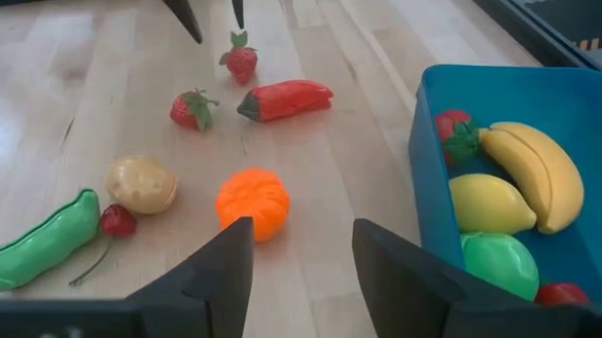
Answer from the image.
- Does nudging the lemon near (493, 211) toward the left edge of the picture mean closing in on the green pea pod sideways?
- yes
- If the left and right halves of the photo were swapped, would the banana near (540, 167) end up in the left half?
- yes
- Which thirds line could the tan potato reach without crossing the centre of the frame: left or right?
- left
- If a tool sits on the right side of the green pea pod in the camera's view and pushes it sideways, will the green pea pod move away from the gripper?
- yes
- Which way would a fan aimed from the lemon at the tan potato push the air, left or right as seen by the camera?
- left
- Sideways bump of the banana with the gripper: leading edge is left or right, camera view?
- right
